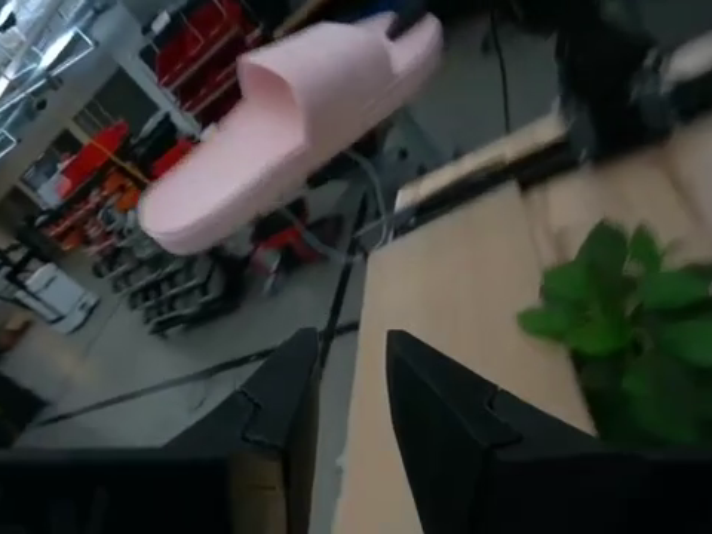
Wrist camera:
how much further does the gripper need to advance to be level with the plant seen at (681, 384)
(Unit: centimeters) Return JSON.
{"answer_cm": 15}
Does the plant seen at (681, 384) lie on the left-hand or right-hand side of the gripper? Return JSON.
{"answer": "right"}
